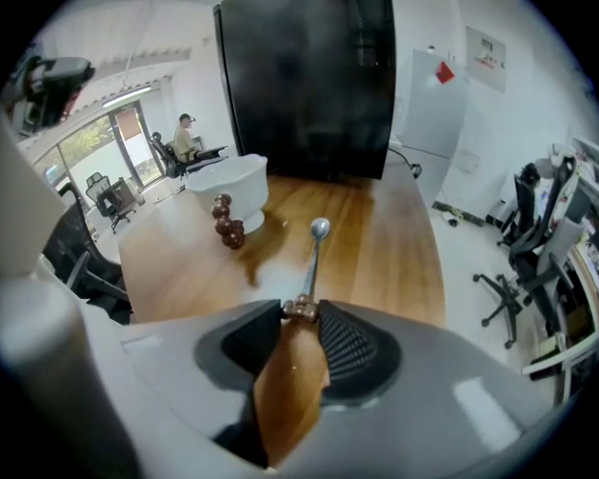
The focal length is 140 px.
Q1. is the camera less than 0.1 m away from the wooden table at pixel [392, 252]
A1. nope

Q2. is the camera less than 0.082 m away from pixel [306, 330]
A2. nope

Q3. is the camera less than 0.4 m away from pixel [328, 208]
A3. yep

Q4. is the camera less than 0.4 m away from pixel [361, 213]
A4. yep

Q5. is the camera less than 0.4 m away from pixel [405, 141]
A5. nope

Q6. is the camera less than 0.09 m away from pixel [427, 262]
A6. nope

